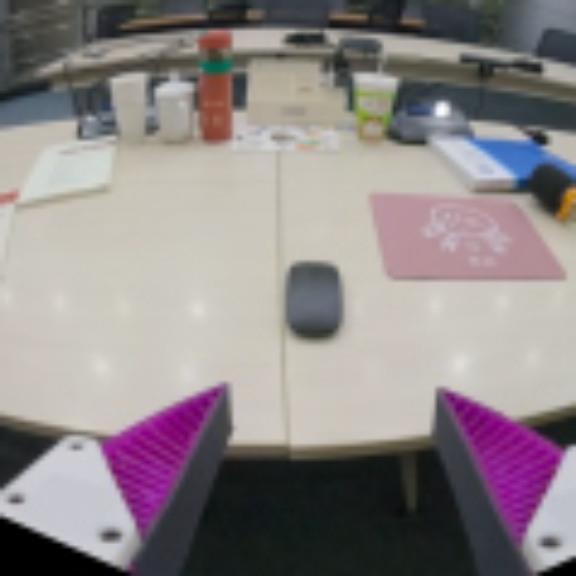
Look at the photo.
A straight line from the dark grey mouse at pixel 317,297 to the beige table at pixel 157,302 would be 18 cm long.
Relative to the camera, the dark grey mouse at pixel 317,297 sits at a depth of 43 cm.
The distance between the lens and the beige table at pixel 157,302 is 46 cm.
The picture puts point 375,152 at a depth of 78 cm.
The estimated depth of the pink mouse mat at pixel 471,239 from the camera is 55 cm.
Depth-wise, of point 515,2 and point 433,55, the nearer is point 433,55.
